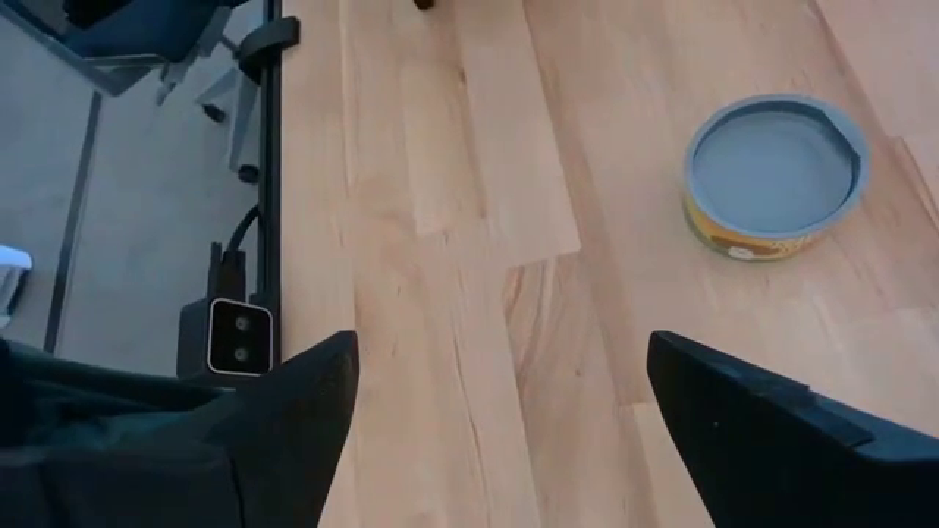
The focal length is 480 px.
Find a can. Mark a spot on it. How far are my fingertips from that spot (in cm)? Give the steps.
Where the fingertips would meet: at (511, 349), depth ≈ 10.9 cm
Can: at (778, 159), depth ≈ 19.6 cm
Forward = object depth − fingertip depth = 19.6 − 10.9 = 8.7 cm
Right of the fingertips ≈ 11.9 cm
Down from the fingertips ≈ -6.4 cm
Total distance = √(forward² + right² + down²) = √(8.7² + 11.9² + (-6.4)²) = 16.1 cm
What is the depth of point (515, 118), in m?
0.281
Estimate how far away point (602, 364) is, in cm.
22.5
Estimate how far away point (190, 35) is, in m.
1.134
